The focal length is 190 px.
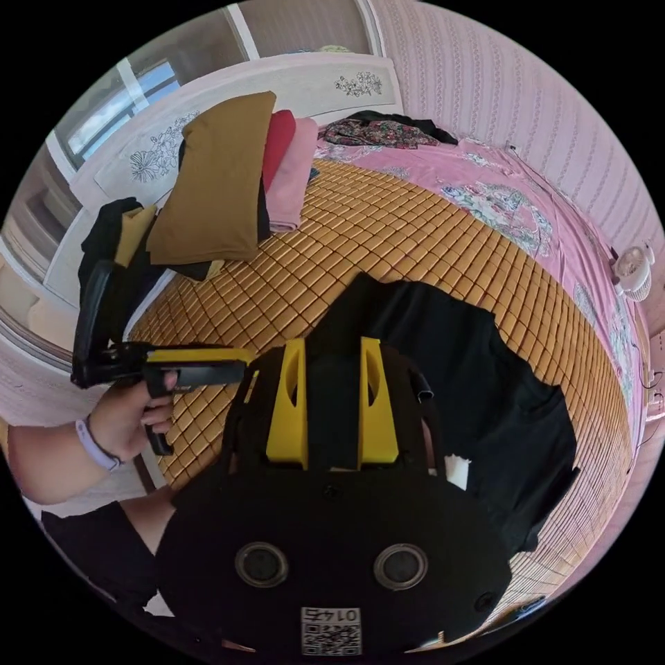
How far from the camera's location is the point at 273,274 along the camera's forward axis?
298 millimetres

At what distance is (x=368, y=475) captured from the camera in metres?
0.048

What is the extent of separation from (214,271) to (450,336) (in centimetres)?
39.8

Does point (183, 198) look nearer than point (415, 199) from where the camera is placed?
Yes

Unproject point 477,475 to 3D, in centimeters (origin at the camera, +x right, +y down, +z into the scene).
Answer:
(16.8, 15.8, 15.5)

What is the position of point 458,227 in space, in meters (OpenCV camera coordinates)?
(0.246, -0.219, 0.296)

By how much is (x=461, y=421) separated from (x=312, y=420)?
171mm

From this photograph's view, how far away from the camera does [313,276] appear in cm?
28.4

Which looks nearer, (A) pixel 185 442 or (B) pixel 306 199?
(A) pixel 185 442

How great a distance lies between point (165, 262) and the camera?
10.00 inches

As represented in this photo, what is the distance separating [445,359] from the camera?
21.1 cm

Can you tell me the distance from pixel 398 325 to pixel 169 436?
384 millimetres

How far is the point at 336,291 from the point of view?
0.269 metres

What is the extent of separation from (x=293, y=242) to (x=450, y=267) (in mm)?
270

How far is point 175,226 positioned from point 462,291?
0.477 meters

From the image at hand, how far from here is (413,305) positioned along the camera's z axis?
0.239 metres

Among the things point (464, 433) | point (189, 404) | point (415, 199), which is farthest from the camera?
point (415, 199)

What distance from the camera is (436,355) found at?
213 millimetres

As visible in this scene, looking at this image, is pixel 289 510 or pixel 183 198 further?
pixel 183 198

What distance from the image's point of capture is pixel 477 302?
0.238 metres

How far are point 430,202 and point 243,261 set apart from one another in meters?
0.408

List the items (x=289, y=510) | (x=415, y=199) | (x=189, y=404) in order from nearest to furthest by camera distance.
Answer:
(x=289, y=510) < (x=189, y=404) < (x=415, y=199)

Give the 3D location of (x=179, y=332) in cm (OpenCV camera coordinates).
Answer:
(-28.1, -1.3, 28.9)
